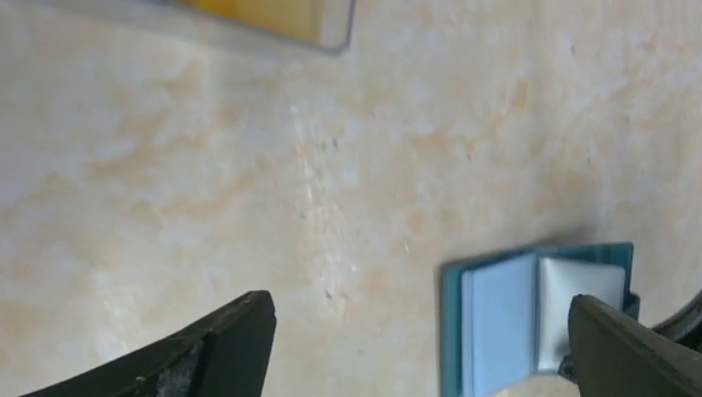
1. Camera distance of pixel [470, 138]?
It's 35.0 centimetres away.
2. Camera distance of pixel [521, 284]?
It's 37.0 centimetres away.
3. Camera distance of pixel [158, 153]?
It's 27.2 centimetres away.
